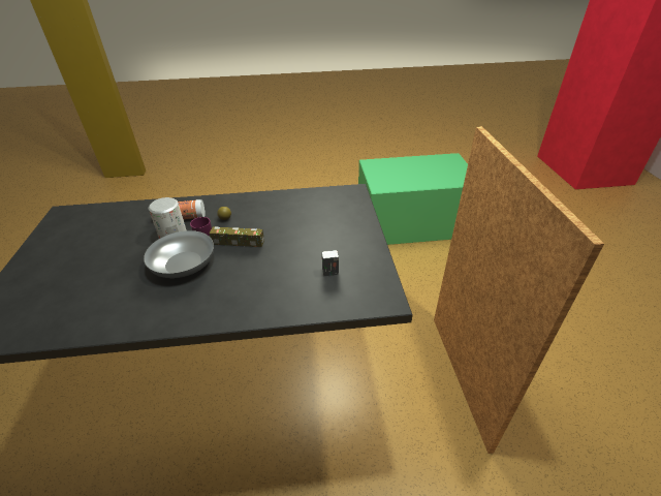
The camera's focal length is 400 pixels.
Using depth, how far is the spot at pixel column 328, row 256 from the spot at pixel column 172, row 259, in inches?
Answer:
around 16.2 in
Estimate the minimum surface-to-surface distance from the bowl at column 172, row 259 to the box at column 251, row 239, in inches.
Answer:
around 0.4 in
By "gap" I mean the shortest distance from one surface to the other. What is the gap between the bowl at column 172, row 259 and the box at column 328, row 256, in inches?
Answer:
around 10.8 in
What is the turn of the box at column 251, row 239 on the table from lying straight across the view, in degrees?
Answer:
around 6°
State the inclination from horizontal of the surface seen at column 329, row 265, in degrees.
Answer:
around 90°
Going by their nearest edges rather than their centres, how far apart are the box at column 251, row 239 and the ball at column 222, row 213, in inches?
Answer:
around 2.9 in
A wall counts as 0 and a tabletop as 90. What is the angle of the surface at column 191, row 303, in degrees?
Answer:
around 90°
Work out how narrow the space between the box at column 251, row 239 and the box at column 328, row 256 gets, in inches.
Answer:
around 7.4 in
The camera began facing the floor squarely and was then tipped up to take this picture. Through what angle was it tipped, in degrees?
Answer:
around 51°
